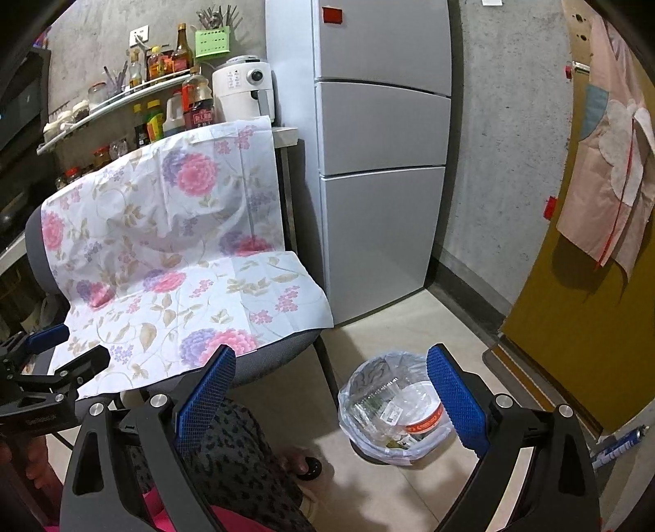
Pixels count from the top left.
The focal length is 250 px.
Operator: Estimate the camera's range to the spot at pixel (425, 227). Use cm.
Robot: 92.3cm.
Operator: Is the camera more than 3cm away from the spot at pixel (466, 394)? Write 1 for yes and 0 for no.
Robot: 1
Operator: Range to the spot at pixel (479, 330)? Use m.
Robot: 0.951m.
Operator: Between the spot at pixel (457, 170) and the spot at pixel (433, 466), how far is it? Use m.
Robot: 1.062m.
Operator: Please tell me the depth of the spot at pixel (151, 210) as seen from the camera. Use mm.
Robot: 501mm.
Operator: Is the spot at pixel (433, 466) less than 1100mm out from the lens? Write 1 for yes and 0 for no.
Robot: 1
